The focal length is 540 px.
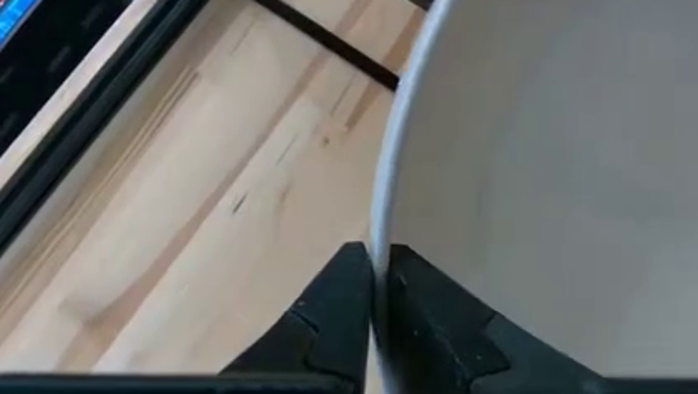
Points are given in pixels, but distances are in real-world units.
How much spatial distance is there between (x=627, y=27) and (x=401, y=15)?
27.6 cm

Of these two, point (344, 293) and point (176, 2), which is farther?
point (176, 2)

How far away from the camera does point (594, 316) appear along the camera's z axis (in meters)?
0.14

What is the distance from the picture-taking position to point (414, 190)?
0.11m

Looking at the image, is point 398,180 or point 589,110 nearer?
point 398,180

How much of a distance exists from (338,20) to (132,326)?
25.2 cm

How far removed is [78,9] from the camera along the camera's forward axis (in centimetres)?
93.1

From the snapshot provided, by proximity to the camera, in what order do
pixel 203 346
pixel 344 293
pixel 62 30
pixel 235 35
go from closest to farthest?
pixel 344 293 → pixel 203 346 → pixel 235 35 → pixel 62 30

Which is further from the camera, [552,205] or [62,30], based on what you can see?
[62,30]

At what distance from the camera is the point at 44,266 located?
1.149 feet

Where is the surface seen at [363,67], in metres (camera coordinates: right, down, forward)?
(0.010, -0.091, 0.376)

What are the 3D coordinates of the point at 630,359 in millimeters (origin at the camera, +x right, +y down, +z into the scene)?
(73, 42, 143)

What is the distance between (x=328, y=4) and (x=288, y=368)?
0.36m

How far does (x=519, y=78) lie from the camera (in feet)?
0.40

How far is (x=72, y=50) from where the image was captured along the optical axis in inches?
38.17

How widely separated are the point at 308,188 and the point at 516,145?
0.805ft

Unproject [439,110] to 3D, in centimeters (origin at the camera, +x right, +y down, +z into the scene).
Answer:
(1.9, -1.8, 11.2)

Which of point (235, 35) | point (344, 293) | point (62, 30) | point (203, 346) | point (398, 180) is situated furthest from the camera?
point (62, 30)

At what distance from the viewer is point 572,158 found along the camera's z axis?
0.13m

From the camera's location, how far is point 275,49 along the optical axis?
37.8cm

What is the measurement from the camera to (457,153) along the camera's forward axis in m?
0.12

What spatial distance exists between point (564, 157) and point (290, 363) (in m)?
0.10

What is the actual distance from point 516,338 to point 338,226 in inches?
11.50
